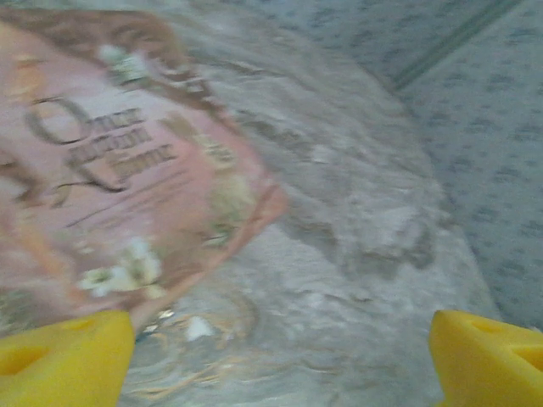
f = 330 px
<question>How far off is the point at (x=324, y=274) from whoever took this picture, in inches? Round it.</question>
<answer>Its depth is about 15 inches.</answer>
<question>What is the distance between the point at (x=324, y=274) and the point at (x=265, y=319), measured point to point, in inches? Round it.</question>
<answer>Estimated: 4 inches.</answer>
<question>From the camera, how far is the point at (x=265, y=319), in inches? Round it.</question>
<answer>Its depth is about 12 inches.</answer>
<question>What's the range from the camera to the point at (x=382, y=24), in inches? Round it.</question>
<answer>The depth is 24 inches.</answer>
<question>Please determine whether the point at (x=86, y=304) is closer to the camera than the point at (x=467, y=161).</question>
<answer>Yep</answer>
